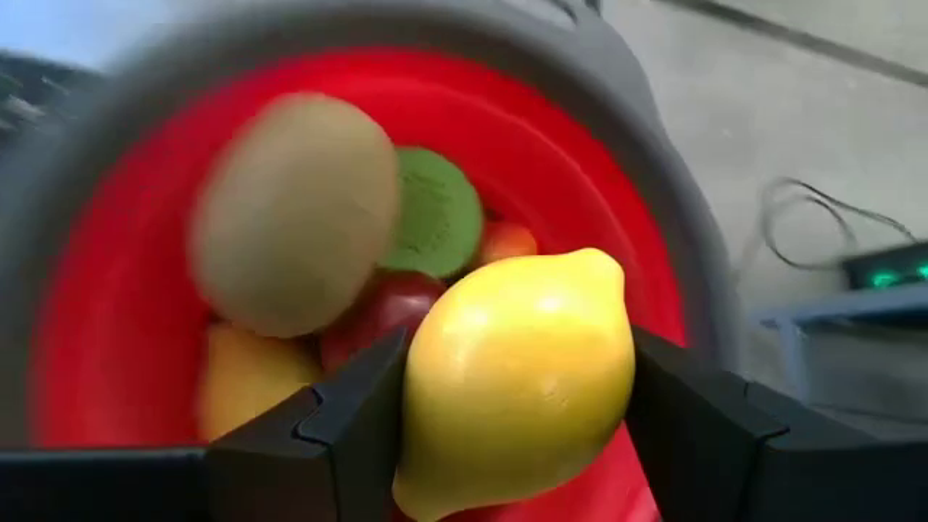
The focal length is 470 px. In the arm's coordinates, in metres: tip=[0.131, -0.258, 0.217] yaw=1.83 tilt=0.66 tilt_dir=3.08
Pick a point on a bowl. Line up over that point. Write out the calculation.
Bowl: at (102, 334)
Spot straight below the gripper: (518, 339)
Gap right in the picture ≈ -0.100 m
Gap up in the picture ≈ 0.002 m
Picture right, in the arm's axes = (cos(yaw), sin(yaw)) = (cos(1.83), sin(1.83)) = (-0.256, 0.967)
Picture up, in the arm's axes = (-sin(yaw), cos(yaw)) = (-0.967, -0.256)
Move = gap right × picture right + gap up × picture up = -0.100 × (-0.256, 0.967) + 0.002 × (-0.967, -0.256) = (0.024, -0.097) m
Target = tip + move = (0.131, -0.258) + (0.024, -0.097) = (0.155, -0.355) m
Distance to move = √(0.024² + (-0.097)²) = 0.100 m
Lined up already (within 0.02 m)? 0.100 ≥ 0.02, so no
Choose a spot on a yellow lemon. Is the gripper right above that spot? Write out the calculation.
Yellow lemon: at (515, 379)
Spot straight below the gripper: (518, 339)
Gap right in the picture ≈ -0.009 m
Gap up in the picture ≈ -0.009 m
Picture right, in the arm's axes = (cos(yaw), sin(yaw)) = (cos(1.83), sin(1.83)) = (-0.256, 0.967)
Picture up, in the arm's axes = (-sin(yaw), cos(yaw)) = (-0.967, -0.256)
Move = gap right × picture right + gap up × picture up = -0.009 × (-0.256, 0.967) + (-0.009) × (-0.967, -0.256) = (0.011, -0.006) m
Target = tip + move = (0.131, -0.258) + (0.011, -0.006) = (0.142, -0.264) m
Distance to move = √(0.011² + (-0.006)²) = 0.013 m
Lined up (within 0.02 m)? 0.013 < 0.02, so yes
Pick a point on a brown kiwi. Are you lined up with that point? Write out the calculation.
Brown kiwi: at (297, 210)
Spot straight below the gripper: (518, 339)
Gap right in the picture ≈ -0.053 m
Gap up in the picture ≈ 0.034 m
Picture right, in the arm's axes = (cos(yaw), sin(yaw)) = (cos(1.83), sin(1.83)) = (-0.256, 0.967)
Picture up, in the arm's axes = (-sin(yaw), cos(yaw)) = (-0.967, -0.256)
Move = gap right × picture right + gap up × picture up = -0.053 × (-0.256, 0.967) + 0.034 × (-0.967, -0.256) = (-0.019, -0.060) m
Target = tip + move = (0.131, -0.258) + (-0.019, -0.060) = (0.112, -0.318) m
Distance to move = √((-0.019)² + (-0.060)²) = 0.063 m
Lined up (within 0.02 m)? 0.063 ≥ 0.02, so no
